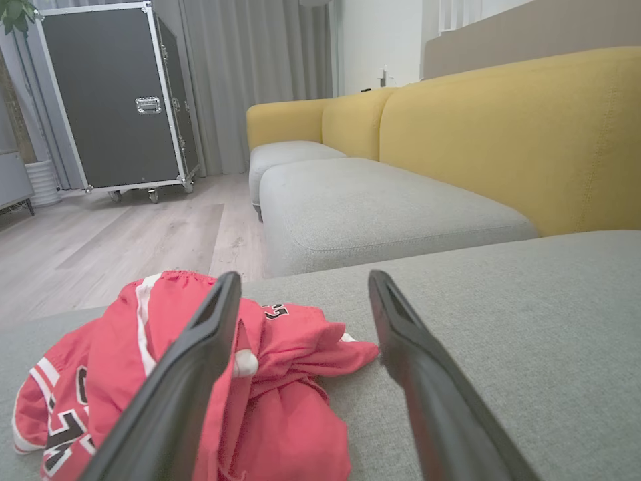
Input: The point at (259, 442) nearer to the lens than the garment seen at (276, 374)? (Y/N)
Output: Y
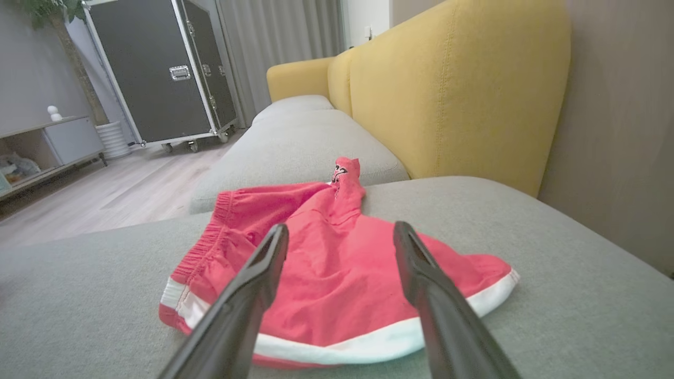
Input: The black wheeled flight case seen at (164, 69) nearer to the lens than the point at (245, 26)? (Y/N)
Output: Y
